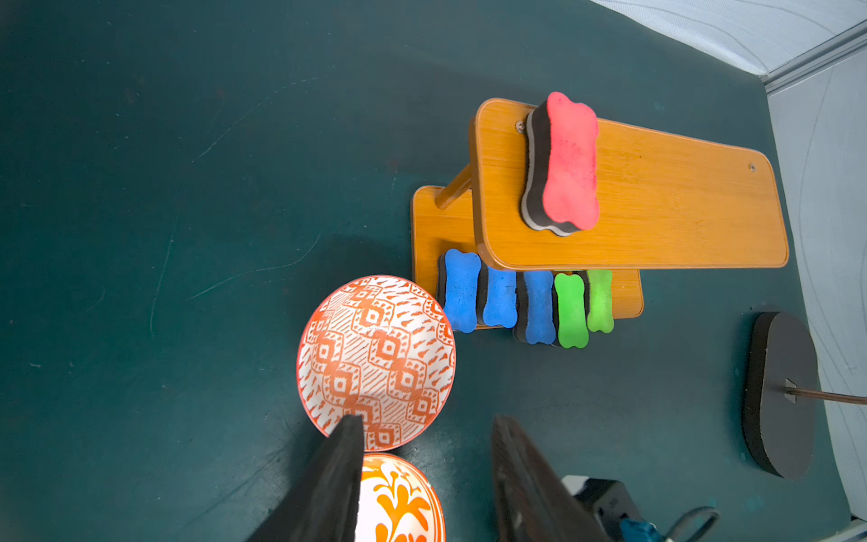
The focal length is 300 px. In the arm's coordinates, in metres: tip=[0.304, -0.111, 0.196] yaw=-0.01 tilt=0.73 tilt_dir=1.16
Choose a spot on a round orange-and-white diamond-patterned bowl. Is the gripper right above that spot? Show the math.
Round orange-and-white diamond-patterned bowl: at (375, 362)
Going straight down, the gripper lands at: (362, 365)
Offset right in the image ≈ 0.011 m
Offset up in the image ≈ 0.002 m
Image right, in the arm's axes = (cos(yaw), sin(yaw)) = (cos(-0.01), sin(-0.01)) = (1.000, -0.010)
Image up, in the arm's axes = (-sin(yaw), cos(yaw)) = (0.010, 1.000)
Move = offset right · image right + offset up · image up = 0.011 · (1.000, -0.010) + 0.002 · (0.010, 1.000) = (0.011, 0.002) m
Goal = tip + move = (0.304, -0.111) + (0.011, 0.002) = (0.315, -0.109) m
Length of the move = √(0.011² + 0.002²) = 0.011 m
Lined up (within 0.02 m)? 0.011 < 0.02, so yes
